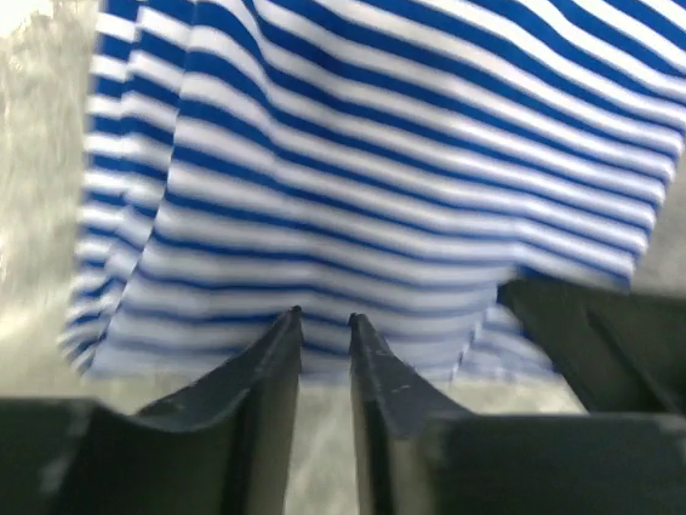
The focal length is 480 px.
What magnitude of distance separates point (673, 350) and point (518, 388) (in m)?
0.094

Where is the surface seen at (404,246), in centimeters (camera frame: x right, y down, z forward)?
(2.1, -0.4, 16.2)

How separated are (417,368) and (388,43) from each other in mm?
123

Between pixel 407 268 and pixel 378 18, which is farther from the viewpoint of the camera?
pixel 407 268

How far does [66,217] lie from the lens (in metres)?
0.132

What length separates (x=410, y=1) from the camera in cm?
12.8

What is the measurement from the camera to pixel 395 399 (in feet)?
0.266

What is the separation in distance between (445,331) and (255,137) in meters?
0.108

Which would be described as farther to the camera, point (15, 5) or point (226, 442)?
point (15, 5)

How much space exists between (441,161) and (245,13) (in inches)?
2.87

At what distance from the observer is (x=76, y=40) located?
0.119 m

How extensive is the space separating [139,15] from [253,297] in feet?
0.270

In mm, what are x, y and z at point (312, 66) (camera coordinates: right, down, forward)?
(-8, -52, 131)

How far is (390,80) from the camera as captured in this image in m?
0.138

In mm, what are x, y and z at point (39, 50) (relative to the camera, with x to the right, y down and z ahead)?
(-75, -51, 117)

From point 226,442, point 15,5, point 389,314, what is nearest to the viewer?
point 226,442

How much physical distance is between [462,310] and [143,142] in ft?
0.422

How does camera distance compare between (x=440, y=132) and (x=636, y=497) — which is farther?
(x=440, y=132)

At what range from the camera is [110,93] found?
12.3cm

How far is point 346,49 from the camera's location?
13.0cm

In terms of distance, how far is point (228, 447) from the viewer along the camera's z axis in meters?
0.070

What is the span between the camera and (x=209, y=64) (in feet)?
0.384

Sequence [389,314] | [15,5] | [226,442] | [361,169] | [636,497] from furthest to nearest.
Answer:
1. [389,314]
2. [361,169]
3. [15,5]
4. [226,442]
5. [636,497]
